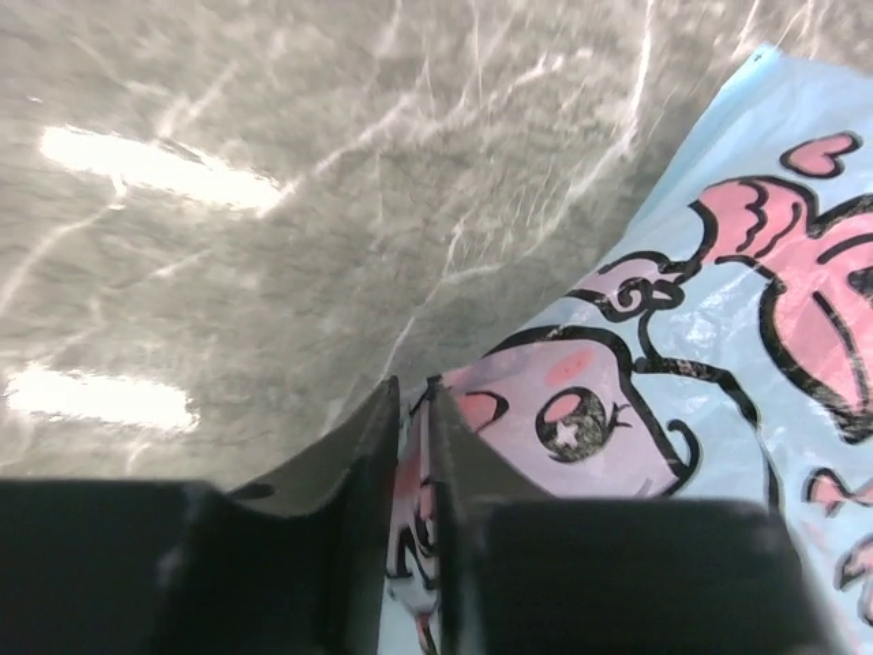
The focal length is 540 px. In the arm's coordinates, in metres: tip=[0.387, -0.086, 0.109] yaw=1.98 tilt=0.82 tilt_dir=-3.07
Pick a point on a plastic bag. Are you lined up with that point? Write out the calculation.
Plastic bag: pixel (701, 367)
Where the gripper would land if lowered straight down: (354, 347)
Gap right in the picture ≈ 0.083 m
Gap up in the picture ≈ 0.006 m, after correcting for the viewing angle (in raw pixels, the point is below the landing spot)
Picture right, in the arm's axes = (cos(yaw), sin(yaw)) = (cos(1.98), sin(1.98)) = (-0.398, 0.917)
Picture up, in the arm's axes = (-sin(yaw), cos(yaw)) = (-0.917, -0.398)
Move = gap right · picture right + gap up · picture up = 0.083 · (-0.398, 0.917) + 0.006 · (-0.917, -0.398) = (-0.039, 0.074) m
New position = tip + move = (0.387, -0.086) + (-0.039, 0.074) = (0.348, -0.012) m
Distance to move = √((-0.039)² + 0.074²) = 0.084 m
Lined up (within 0.02 m)? 0.084 ≥ 0.02, so no
